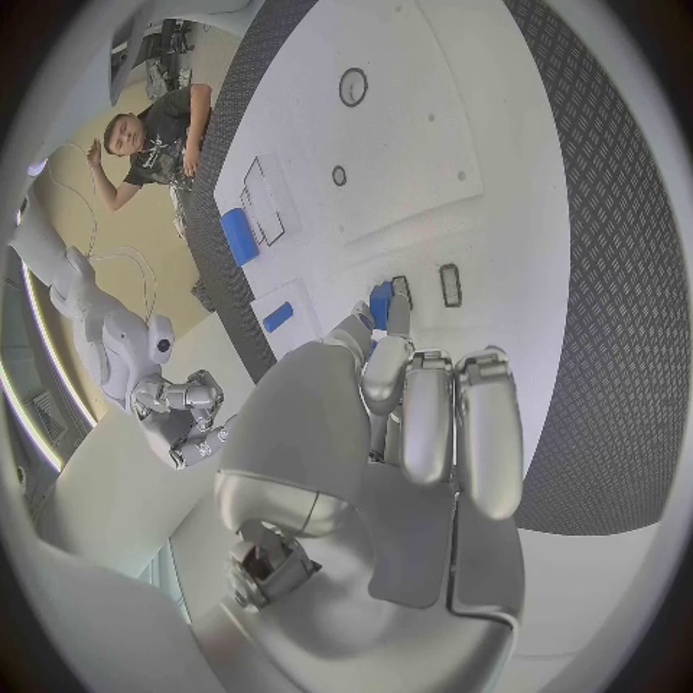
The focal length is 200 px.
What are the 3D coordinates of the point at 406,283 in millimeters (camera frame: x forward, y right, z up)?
(133, 40, 38)

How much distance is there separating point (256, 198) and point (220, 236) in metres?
0.205

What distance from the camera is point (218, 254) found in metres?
0.343

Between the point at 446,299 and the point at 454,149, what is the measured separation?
7.5 cm

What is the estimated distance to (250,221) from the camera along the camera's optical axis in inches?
8.35

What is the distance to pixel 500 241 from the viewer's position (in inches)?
3.39

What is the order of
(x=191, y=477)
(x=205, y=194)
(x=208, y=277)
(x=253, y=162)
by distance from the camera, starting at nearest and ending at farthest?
(x=253, y=162) → (x=205, y=194) → (x=208, y=277) → (x=191, y=477)

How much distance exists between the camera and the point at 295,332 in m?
0.255

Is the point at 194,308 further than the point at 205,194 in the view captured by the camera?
Yes

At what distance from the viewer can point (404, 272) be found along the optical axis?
13.1cm

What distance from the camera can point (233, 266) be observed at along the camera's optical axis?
1.050 ft

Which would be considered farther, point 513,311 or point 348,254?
point 348,254

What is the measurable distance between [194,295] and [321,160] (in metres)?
2.630

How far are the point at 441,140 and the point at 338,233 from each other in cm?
9.4

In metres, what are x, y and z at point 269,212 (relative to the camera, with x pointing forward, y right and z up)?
(0.166, -0.078, 0.108)

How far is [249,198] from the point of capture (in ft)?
0.580

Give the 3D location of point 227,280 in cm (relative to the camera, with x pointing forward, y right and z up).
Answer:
(37.1, -26.6, 12.2)

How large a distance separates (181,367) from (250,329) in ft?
3.543

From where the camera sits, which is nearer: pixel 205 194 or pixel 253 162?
pixel 253 162

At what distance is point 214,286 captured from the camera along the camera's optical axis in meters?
0.454

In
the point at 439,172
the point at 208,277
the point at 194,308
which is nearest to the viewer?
the point at 439,172

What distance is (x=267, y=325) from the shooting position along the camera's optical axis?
20.8 cm

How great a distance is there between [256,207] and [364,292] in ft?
0.460
